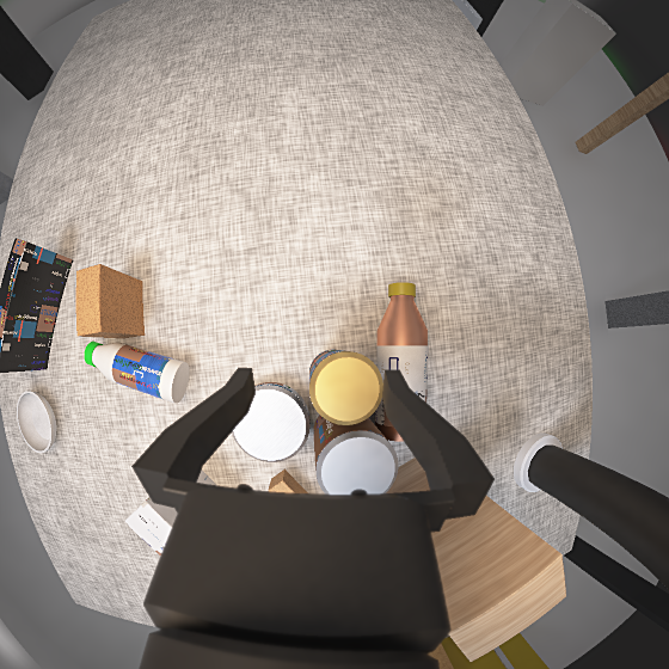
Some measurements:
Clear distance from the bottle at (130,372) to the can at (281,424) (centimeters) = 6.5
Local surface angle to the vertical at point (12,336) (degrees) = 0
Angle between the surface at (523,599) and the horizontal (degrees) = 0
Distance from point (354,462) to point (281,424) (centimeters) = 10.8
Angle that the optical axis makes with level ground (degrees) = 85
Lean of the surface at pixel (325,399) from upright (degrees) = 89
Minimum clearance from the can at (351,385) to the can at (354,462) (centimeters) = 0.9
